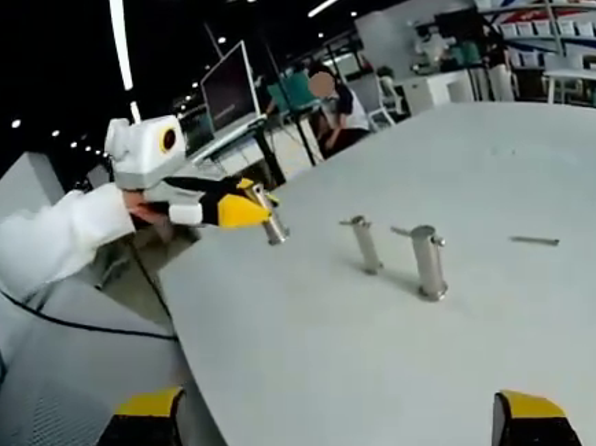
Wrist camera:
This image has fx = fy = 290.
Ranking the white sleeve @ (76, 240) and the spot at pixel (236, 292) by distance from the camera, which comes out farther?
Probably the spot at pixel (236, 292).
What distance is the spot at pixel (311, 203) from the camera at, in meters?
It's about 0.538 m away.
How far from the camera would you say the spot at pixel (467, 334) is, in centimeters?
Somewhere near 17.8 cm.
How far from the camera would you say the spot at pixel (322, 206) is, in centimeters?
50.2 cm from the camera.
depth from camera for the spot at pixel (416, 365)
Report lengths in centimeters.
It's about 17.6 cm away.
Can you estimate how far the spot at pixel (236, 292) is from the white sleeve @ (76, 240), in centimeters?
They're about 22.2 cm apart.
